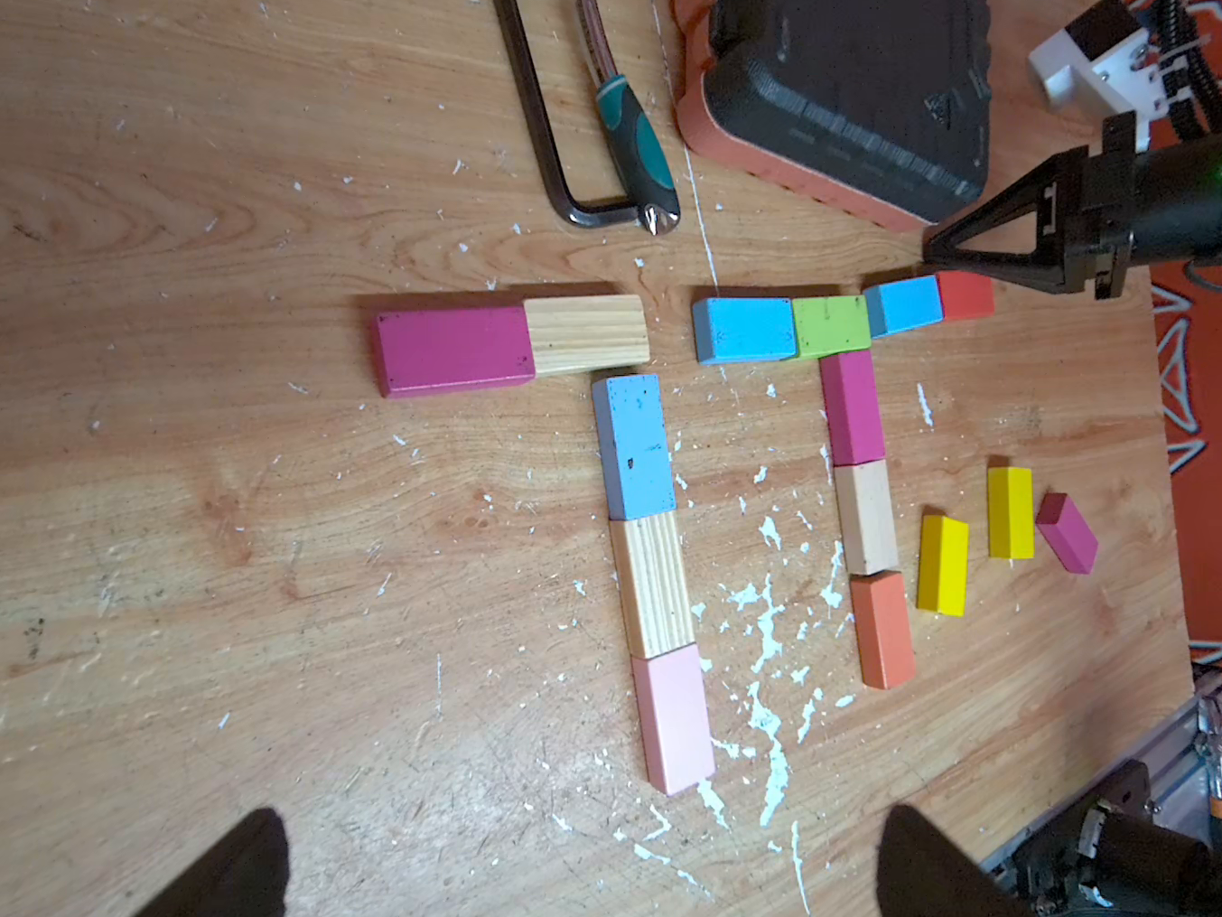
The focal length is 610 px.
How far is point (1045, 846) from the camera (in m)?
0.443
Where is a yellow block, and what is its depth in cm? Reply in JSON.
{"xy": [943, 532], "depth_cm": 38.3}
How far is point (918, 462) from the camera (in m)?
0.393
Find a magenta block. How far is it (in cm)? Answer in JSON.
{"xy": [437, 348], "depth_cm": 23.2}
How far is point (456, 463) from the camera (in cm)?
24.9
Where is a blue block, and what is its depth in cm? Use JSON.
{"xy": [629, 397], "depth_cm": 27.3}
